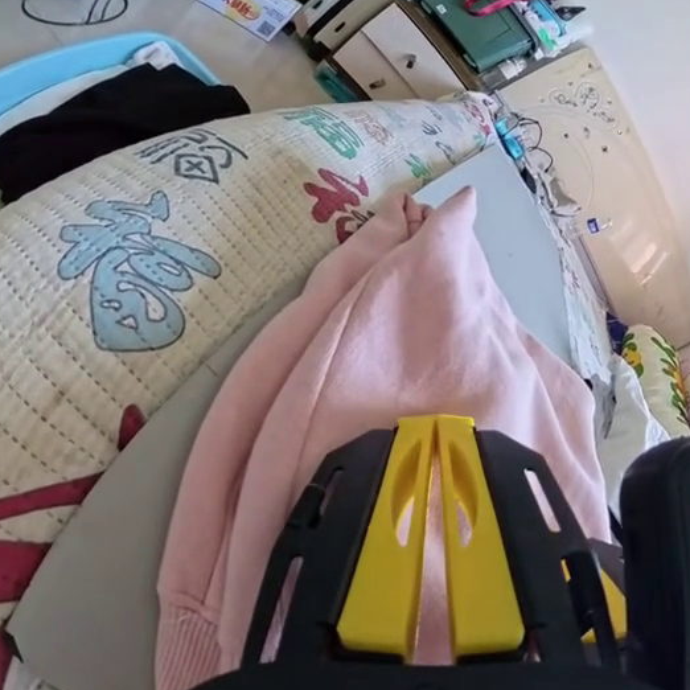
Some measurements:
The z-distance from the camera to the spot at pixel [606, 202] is 1.736 metres.
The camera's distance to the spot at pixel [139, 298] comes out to 0.173 metres.
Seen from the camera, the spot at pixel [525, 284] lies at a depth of 0.665 metres.
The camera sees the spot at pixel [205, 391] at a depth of 0.167 metres.
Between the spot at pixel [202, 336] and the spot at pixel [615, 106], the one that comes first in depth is the spot at pixel [202, 336].
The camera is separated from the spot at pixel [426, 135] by 0.660 metres.
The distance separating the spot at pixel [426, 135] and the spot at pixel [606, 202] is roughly 1.759 metres.
